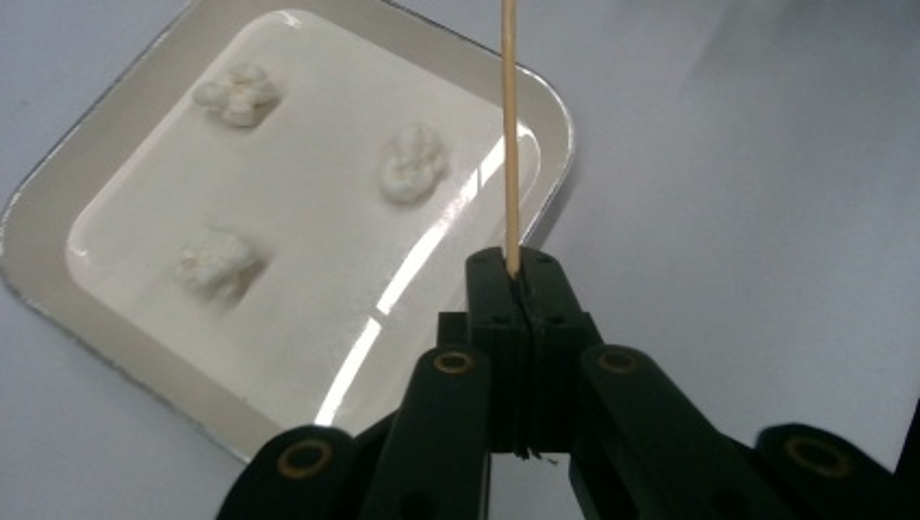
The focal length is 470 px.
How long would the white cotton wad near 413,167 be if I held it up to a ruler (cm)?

about 2.8 centimetres

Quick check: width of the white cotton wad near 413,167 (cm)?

about 1.9 centimetres

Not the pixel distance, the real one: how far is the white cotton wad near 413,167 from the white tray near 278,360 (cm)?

about 7.8 centimetres

